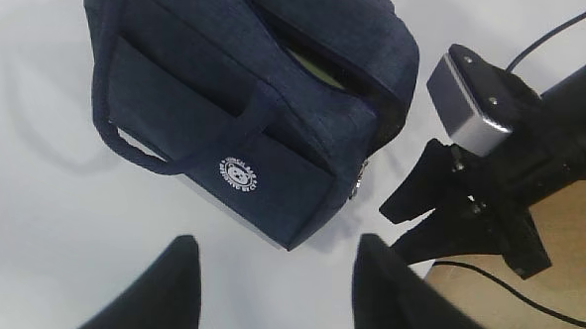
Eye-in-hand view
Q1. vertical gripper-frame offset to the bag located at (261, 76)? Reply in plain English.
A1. In the gripper's frame, the bag sits relative to its pointing line, up or down, at 1.6 cm up.

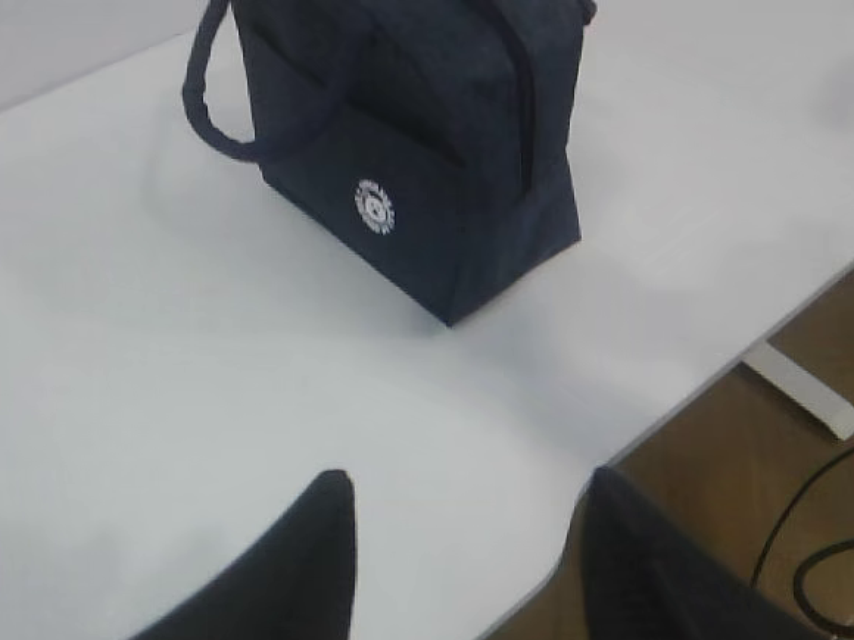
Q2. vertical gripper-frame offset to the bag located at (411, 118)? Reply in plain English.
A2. In the gripper's frame, the bag sits relative to its pointing line, up or down, at 4.4 cm up.

